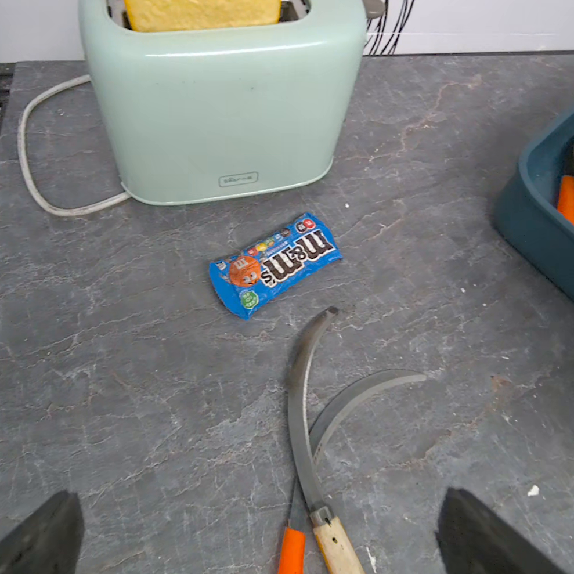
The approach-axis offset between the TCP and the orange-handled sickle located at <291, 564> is 0.098 m.
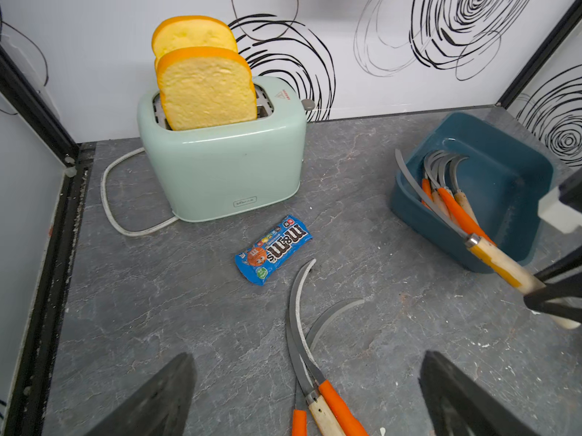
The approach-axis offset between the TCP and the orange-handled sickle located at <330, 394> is 0.120 m.
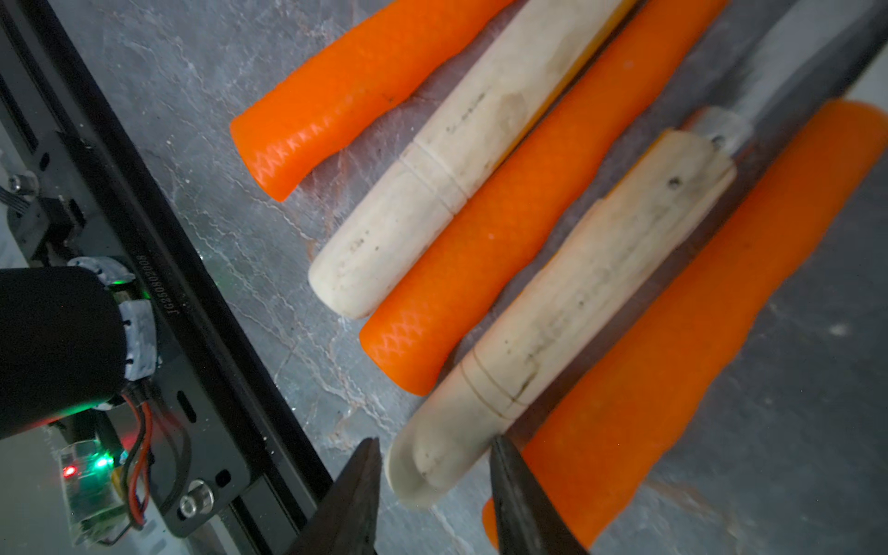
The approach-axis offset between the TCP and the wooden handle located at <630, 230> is 0.013 m.
